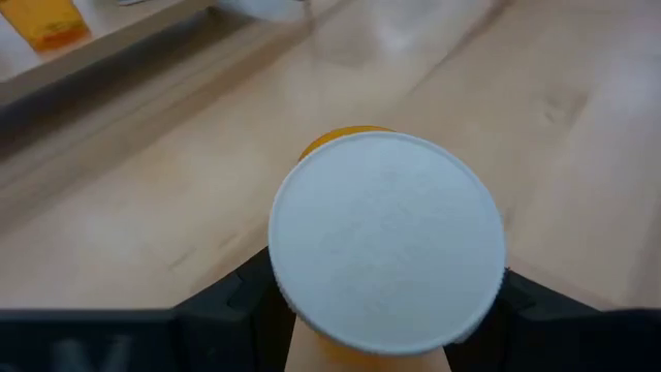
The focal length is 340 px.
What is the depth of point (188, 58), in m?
0.290
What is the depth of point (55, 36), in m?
0.220
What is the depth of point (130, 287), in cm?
14.9
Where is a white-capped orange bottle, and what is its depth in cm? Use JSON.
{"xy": [384, 243], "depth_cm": 5.9}
